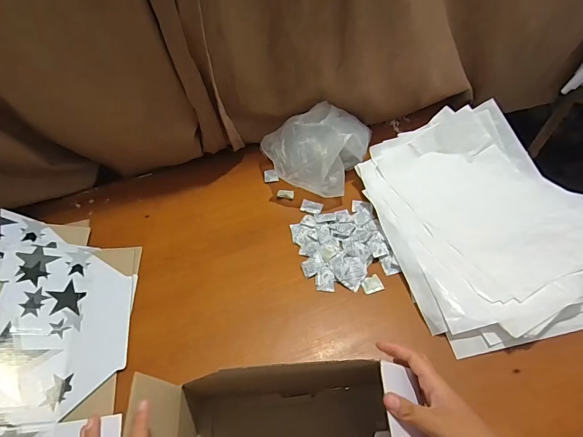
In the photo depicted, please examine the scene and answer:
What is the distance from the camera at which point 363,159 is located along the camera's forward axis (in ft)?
2.46

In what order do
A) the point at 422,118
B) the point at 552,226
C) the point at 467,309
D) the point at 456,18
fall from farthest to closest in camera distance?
the point at 422,118 → the point at 456,18 → the point at 552,226 → the point at 467,309

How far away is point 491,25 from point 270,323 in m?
0.71

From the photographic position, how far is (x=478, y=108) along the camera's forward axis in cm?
71.3

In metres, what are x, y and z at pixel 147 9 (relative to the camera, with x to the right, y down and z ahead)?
(-0.209, -0.303, 0.526)

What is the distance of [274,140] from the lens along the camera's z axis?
2.400ft

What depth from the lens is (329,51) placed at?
65.4 cm

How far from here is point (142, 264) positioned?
661 millimetres

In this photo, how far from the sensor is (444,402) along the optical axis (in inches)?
14.46

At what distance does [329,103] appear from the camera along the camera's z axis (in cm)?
75.6

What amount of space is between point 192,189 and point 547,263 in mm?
645

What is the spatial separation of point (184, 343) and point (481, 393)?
0.45m

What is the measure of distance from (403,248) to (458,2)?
0.48 m

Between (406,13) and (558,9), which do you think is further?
(558,9)

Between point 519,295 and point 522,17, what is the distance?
542mm

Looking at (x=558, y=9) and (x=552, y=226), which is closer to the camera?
(x=552, y=226)

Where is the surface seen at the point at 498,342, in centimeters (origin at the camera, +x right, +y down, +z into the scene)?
(30.0, 18.0, 55.1)

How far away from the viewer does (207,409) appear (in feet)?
1.67

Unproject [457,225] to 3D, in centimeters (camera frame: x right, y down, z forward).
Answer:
(28.9, 1.2, 66.1)

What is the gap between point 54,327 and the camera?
0.56 meters

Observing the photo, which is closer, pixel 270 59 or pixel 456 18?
pixel 270 59

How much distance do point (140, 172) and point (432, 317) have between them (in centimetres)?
62.3

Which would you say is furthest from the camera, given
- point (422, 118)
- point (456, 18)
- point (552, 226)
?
point (422, 118)
